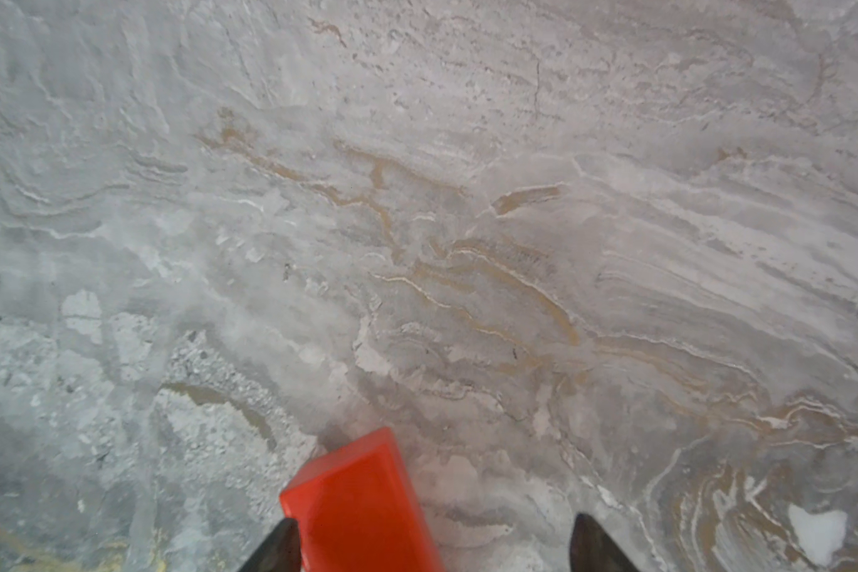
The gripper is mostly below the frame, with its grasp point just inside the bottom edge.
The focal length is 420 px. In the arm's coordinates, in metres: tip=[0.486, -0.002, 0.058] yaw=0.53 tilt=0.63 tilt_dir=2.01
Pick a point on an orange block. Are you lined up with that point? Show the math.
Orange block: pixel (370, 556)
Where the gripper would land, going straight down: (433, 491)
Offset right in the picture ≈ -0.017 m
Offset up in the picture ≈ -0.010 m
Picture right, in the arm's axes = (cos(yaw), sin(yaw)) = (cos(0.53), sin(0.53)) = (0.863, 0.506)
Picture up, in the arm's axes = (-sin(yaw), cos(yaw)) = (-0.506, 0.863)
Move = offset right × picture right + offset up × picture up = -0.017 × (0.863, 0.506) + (-0.010) × (-0.506, 0.863) = (-0.010, -0.017) m
New position = tip + move = (0.486, -0.002) + (-0.010, -0.017) = (0.476, -0.019) m
Distance to move = √((-0.010)² + (-0.017)²) = 0.01972 m
Lined up (within 0.02 m)? 0.01972 < 0.02, so yes
